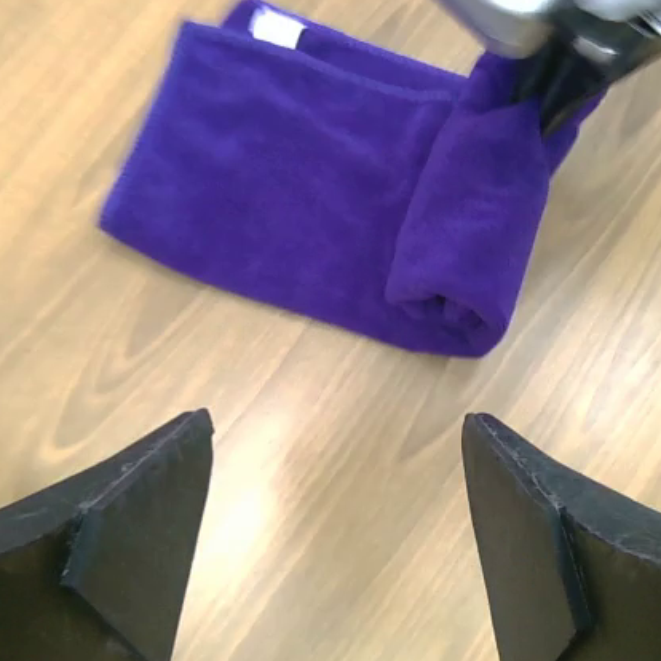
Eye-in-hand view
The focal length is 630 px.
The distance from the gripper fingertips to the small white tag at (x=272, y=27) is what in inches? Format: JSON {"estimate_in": 11.2}
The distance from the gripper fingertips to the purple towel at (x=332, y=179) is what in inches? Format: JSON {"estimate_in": 8.4}
